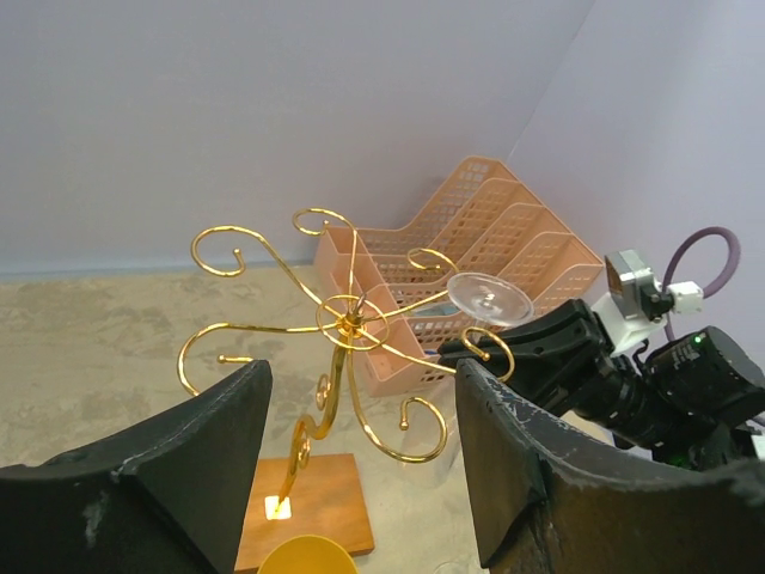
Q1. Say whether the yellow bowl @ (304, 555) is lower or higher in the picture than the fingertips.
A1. lower

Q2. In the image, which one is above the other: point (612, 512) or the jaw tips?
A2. the jaw tips

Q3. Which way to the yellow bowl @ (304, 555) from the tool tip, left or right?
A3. left

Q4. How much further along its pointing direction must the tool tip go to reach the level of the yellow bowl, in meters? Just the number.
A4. 0.013

